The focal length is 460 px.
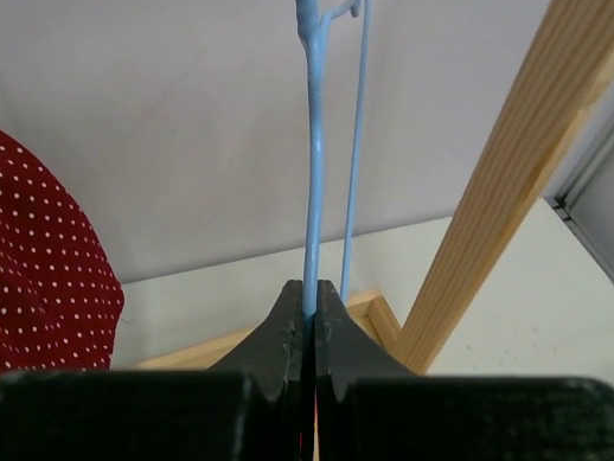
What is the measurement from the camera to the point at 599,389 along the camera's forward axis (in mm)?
34

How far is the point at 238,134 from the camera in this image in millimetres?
531

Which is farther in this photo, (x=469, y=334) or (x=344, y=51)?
(x=469, y=334)

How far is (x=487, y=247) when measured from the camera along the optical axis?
34.6 centimetres

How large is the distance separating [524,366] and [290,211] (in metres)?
0.389

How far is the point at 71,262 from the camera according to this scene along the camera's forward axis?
34.6cm

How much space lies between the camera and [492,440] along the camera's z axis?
0.031 metres

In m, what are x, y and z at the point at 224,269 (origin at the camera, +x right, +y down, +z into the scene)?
(-0.122, 0.058, 0.687)

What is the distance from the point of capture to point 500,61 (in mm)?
568

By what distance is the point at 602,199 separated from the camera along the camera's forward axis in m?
0.803

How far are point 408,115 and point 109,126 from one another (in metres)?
0.353

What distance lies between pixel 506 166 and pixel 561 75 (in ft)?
0.232

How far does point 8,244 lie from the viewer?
0.296 meters

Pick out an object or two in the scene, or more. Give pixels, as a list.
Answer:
- hanger (317, 162)

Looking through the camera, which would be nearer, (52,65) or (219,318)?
(52,65)

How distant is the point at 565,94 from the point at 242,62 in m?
0.313

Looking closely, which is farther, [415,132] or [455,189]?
[455,189]

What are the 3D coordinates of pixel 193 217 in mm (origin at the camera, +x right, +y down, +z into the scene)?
(-148, -17, 609)
